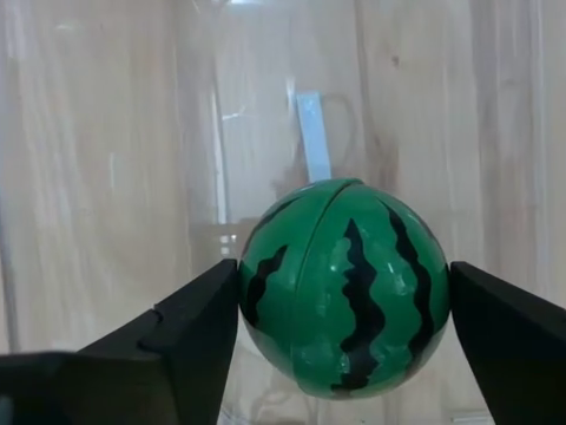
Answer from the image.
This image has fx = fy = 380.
(1) How do pixel [443, 265] and pixel [304, 85] compare, which is closer to the camera? Tell me briefly.
Solution: Of pixel [304, 85] and pixel [443, 265], the one nearer the lens is pixel [443, 265].
(2) How far does the camera sit from pixel [351, 25]? (in inches) Tell me briefly.
Solution: The depth of pixel [351, 25] is 6 in.
(3) Depth of the dark-green striped ball seen at [343, 300] from the viewer? (in inches) Tell me briefly.
Solution: The dark-green striped ball seen at [343, 300] appears at a camera distance of 3 in.
(4) How far does pixel [459, 150] lie from the point of view of this shot? (in inches) Tell me briefly.
Solution: In this image, the depth of pixel [459, 150] is roughly 6 in.
